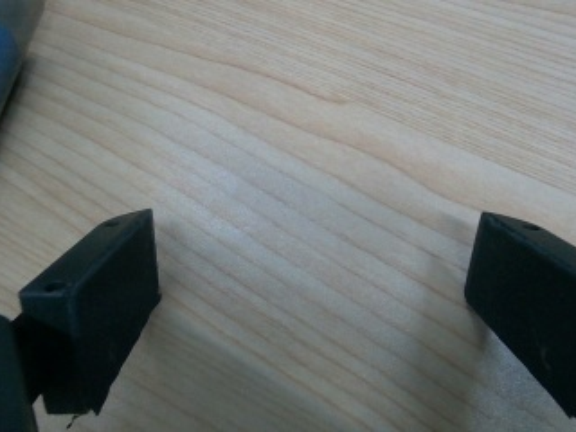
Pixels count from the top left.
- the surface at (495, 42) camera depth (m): 0.148
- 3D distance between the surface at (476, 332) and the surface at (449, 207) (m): 0.035
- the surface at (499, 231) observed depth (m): 0.080
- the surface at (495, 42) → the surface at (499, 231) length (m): 0.102
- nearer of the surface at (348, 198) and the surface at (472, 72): surface at (348, 198)
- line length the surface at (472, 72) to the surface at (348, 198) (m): 0.070
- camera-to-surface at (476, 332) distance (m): 0.098
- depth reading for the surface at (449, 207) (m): 0.114
